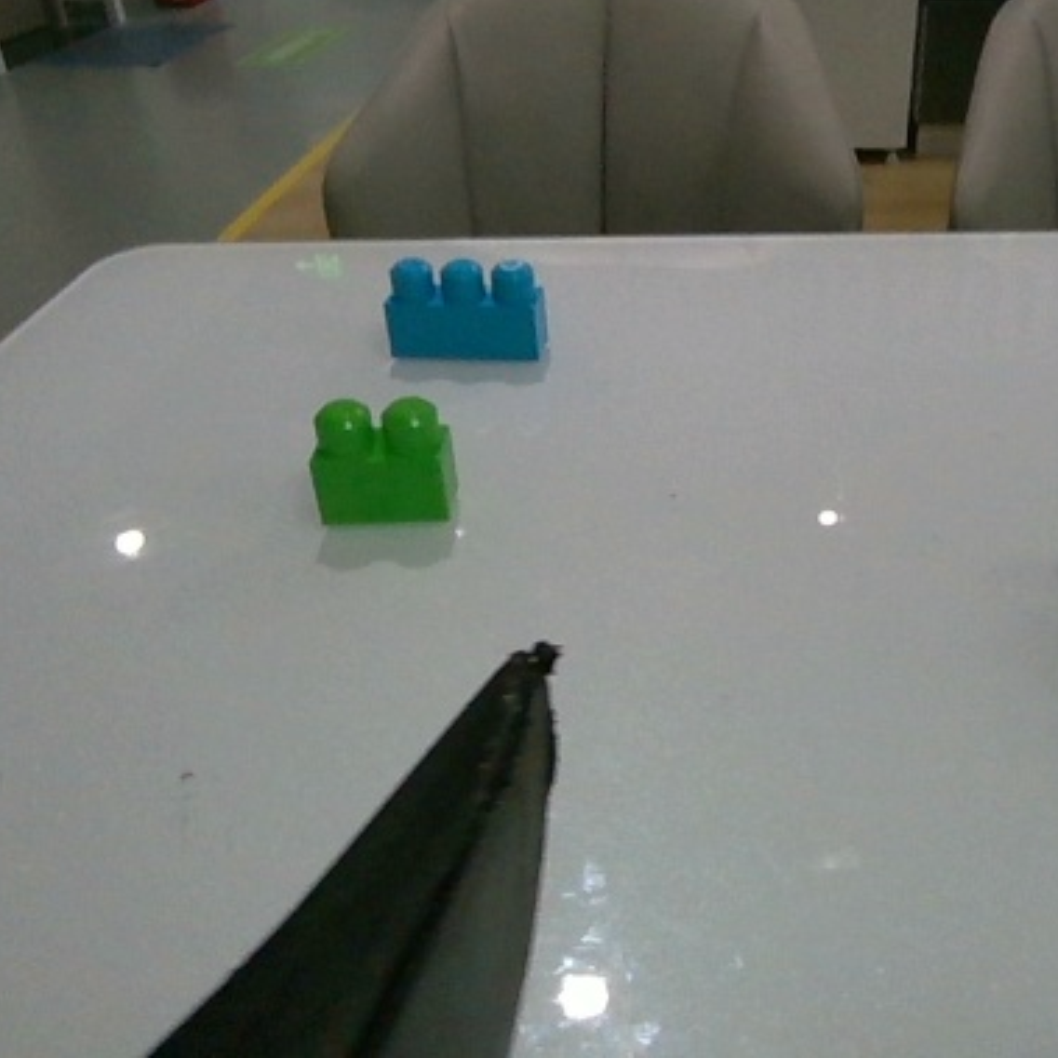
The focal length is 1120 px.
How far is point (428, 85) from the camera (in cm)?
93.2
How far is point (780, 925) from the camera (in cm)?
36.0
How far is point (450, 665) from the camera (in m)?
0.468
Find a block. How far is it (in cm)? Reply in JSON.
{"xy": [456, 319], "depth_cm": 68.7}
